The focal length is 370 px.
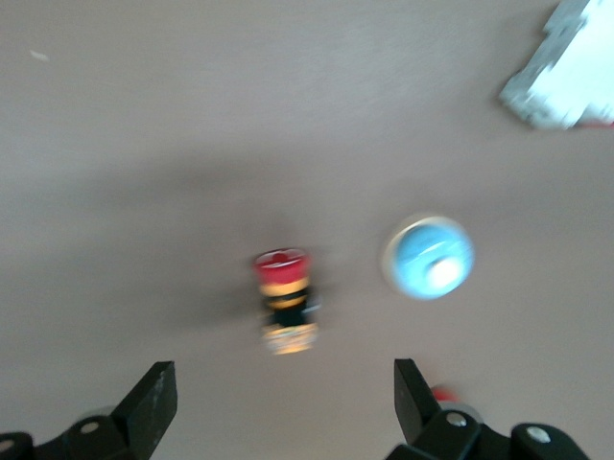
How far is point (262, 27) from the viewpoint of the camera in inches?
9.85

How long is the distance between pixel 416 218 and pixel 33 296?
30.9 cm

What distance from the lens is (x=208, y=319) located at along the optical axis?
0.31m

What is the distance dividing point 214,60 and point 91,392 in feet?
0.95

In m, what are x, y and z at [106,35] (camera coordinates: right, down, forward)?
(-0.135, -0.130, 0.244)

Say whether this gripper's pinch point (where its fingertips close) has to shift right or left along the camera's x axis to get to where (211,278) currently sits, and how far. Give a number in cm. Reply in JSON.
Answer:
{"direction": "left", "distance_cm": 6.7}

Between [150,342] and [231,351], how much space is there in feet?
0.22

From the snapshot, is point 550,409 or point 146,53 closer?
point 146,53

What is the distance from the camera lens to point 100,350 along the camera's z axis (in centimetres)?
30.6

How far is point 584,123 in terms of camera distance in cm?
27.8

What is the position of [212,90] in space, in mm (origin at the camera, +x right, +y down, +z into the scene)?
(-68, -99, 258)

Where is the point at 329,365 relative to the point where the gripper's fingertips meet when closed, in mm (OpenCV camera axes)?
(29, 59, 164)

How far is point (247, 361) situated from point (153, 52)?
250 mm

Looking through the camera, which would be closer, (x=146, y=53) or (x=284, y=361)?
(x=146, y=53)

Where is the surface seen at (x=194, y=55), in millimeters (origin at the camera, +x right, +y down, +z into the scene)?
(-78, -120, 251)

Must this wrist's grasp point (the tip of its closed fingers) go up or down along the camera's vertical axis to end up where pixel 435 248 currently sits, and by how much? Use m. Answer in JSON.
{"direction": "up", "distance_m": 0.047}

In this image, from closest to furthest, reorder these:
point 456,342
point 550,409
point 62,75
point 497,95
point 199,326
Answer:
point 62,75 < point 497,95 < point 199,326 < point 456,342 < point 550,409

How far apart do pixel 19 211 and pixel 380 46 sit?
287 millimetres

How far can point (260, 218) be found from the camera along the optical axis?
0.29 metres

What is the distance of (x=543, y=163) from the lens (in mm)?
292

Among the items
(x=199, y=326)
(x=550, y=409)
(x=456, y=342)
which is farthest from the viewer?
(x=550, y=409)

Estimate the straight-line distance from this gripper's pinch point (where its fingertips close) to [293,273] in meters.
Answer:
0.11

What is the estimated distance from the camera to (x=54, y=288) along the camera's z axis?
289 mm

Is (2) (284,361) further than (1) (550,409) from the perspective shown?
No

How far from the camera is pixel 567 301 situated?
0.33m

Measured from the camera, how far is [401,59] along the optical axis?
0.26 metres

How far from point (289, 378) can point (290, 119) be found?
8.64 inches
